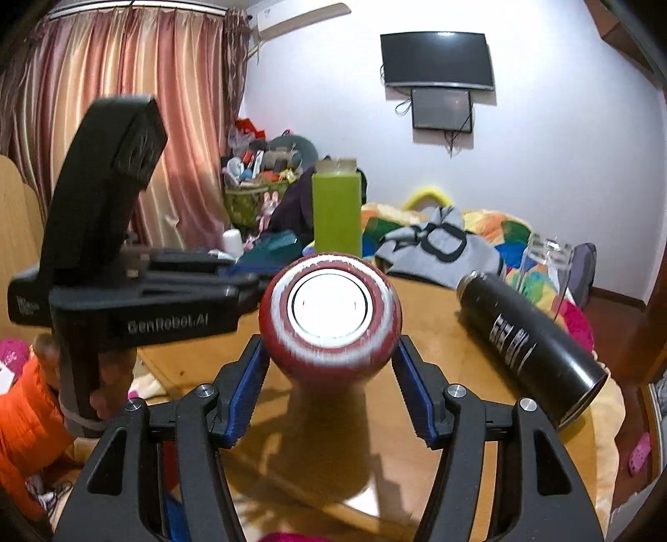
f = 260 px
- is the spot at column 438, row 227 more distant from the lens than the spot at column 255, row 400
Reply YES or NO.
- YES
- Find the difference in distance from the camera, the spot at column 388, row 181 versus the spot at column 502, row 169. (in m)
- around 0.46 metres
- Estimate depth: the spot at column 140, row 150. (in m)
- around 0.09 metres
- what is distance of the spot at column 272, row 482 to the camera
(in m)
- around 0.13 metres
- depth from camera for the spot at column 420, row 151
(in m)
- around 1.54 metres
